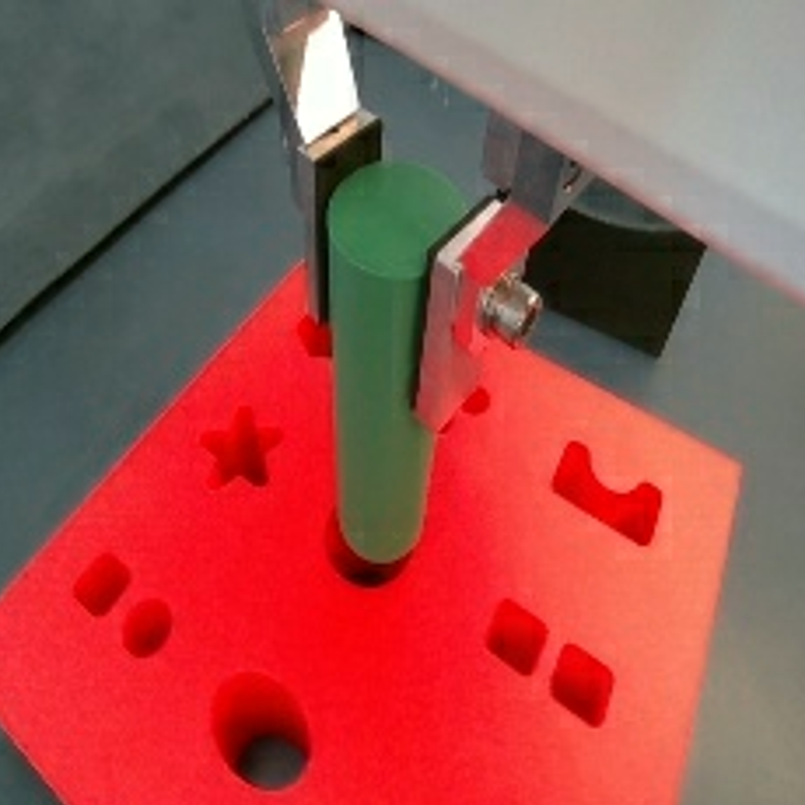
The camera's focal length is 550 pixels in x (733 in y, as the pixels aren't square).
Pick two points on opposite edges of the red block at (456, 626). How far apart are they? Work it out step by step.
Physical size: about 24.7 cm
Edges: (48, 547), (700, 674)
Size in pixels = sqrt((700 - 48)^2 + (674 - 547)^2) = 664 px
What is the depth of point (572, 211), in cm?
32.1
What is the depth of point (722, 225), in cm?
6.4
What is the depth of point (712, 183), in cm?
6.2
